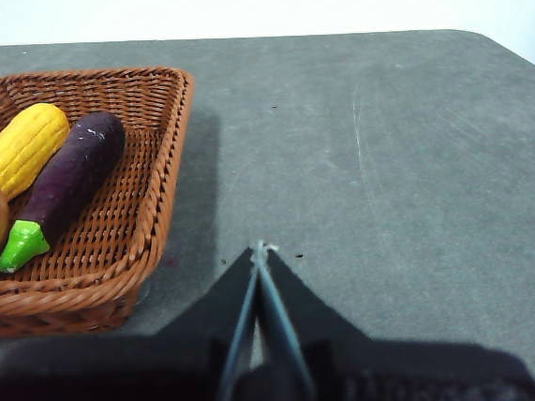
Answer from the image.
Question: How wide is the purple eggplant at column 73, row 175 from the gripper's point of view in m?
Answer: 0.036

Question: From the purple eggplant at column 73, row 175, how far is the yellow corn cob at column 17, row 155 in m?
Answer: 0.053

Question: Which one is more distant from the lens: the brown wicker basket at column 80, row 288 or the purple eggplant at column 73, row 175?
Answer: purple eggplant

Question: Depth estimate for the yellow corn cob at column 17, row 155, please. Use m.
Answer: 0.316

